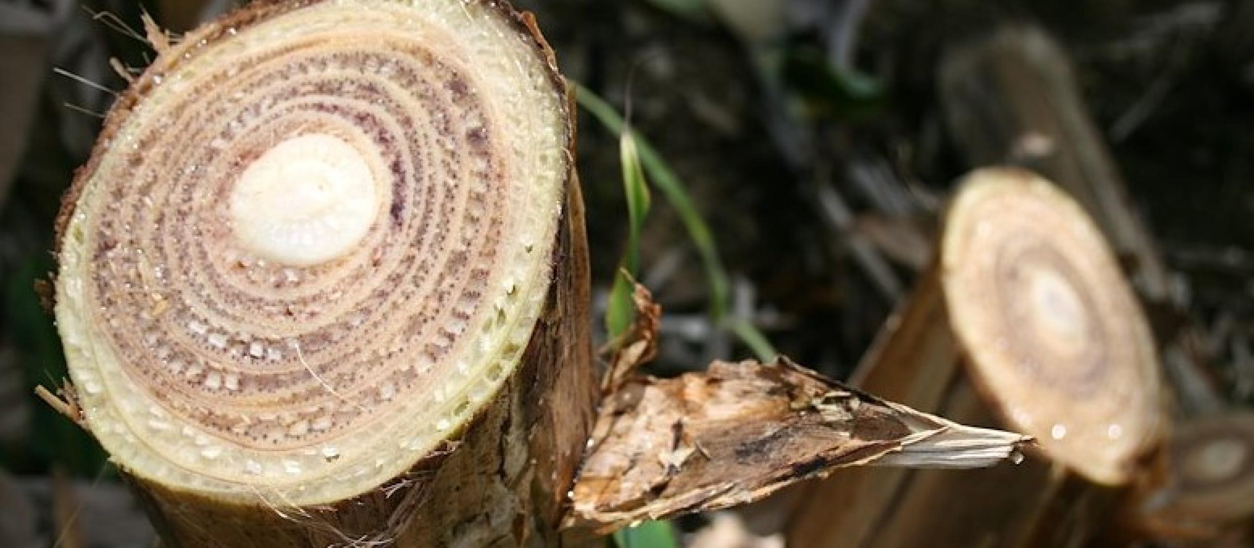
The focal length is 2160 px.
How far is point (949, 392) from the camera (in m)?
0.870
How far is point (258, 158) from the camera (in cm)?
63.0
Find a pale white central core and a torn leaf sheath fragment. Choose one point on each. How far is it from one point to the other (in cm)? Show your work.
Pale white central core: at (303, 200), depth ≈ 61.9 cm
Torn leaf sheath fragment: at (753, 441), depth ≈ 65.9 cm
Offset in the image plane ≈ 15.0 cm
Depth offset = 65.9 - 61.9 = 4.0 cm
Straight-line distance = √(offset in the image plane² + depth offset²) = √(15.0² + 4.0²) = 15.5 cm
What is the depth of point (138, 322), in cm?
61.3
